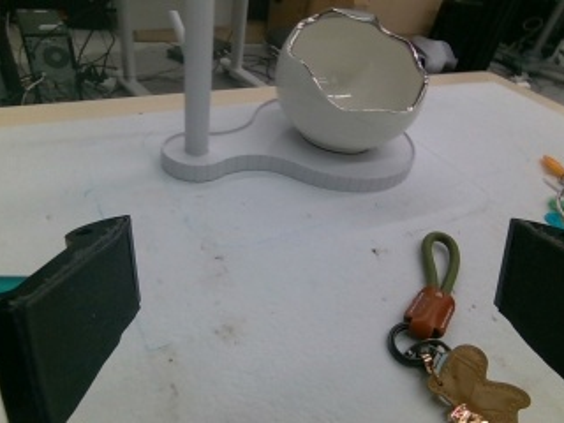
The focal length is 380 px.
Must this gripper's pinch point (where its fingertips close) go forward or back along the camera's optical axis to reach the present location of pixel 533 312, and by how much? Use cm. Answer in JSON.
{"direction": "back", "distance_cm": 3.1}

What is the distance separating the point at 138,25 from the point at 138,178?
1.802 meters

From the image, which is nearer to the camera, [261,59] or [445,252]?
[445,252]

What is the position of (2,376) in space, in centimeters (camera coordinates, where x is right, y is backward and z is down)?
(-3.9, -5.3, 2.3)

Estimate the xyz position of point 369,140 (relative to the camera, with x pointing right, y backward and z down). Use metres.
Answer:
(0.074, -0.327, -0.061)

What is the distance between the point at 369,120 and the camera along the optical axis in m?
0.309

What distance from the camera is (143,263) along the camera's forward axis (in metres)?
0.243

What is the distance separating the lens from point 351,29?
0.352 metres

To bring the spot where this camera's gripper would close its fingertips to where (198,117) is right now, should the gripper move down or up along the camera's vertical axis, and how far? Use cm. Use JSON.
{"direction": "up", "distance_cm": 8.2}

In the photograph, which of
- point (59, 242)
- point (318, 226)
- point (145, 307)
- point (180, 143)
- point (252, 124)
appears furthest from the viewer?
point (252, 124)

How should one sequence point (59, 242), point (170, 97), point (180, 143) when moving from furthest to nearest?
point (170, 97)
point (180, 143)
point (59, 242)

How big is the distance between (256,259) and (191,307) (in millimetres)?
57

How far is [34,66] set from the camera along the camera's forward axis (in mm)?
1413

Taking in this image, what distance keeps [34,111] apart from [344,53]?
324mm

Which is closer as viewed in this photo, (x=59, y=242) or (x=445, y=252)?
(x=59, y=242)

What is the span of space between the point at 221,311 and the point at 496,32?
2.388 metres

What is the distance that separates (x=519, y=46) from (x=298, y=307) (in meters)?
3.904

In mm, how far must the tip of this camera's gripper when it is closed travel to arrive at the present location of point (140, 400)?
131

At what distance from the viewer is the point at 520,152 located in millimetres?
459

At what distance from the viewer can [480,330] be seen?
245 millimetres

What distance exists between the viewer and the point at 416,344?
21.9 cm

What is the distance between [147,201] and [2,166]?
4.62 inches

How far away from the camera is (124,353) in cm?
19.6

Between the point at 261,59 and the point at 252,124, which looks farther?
the point at 261,59

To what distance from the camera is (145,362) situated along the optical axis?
7.69 inches

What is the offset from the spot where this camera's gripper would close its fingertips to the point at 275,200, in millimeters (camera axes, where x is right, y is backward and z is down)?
(-14, -200, -17)

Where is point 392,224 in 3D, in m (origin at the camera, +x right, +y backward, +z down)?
(0.090, -0.314, 0.011)
